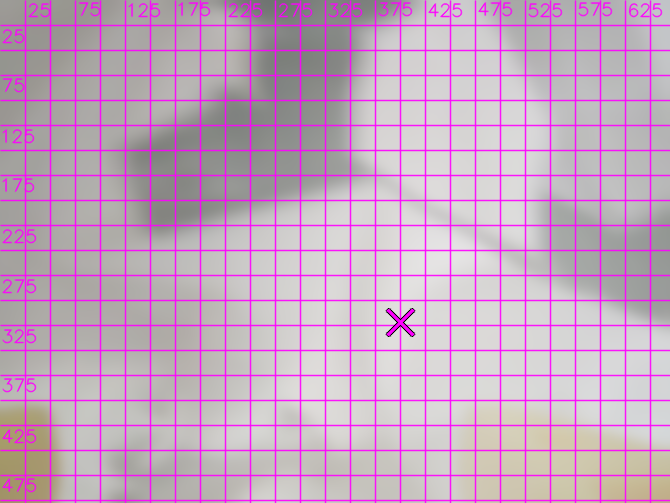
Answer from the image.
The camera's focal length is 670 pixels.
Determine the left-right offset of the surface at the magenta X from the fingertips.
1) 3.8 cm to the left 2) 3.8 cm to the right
2)

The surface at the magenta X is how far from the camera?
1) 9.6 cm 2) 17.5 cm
2)

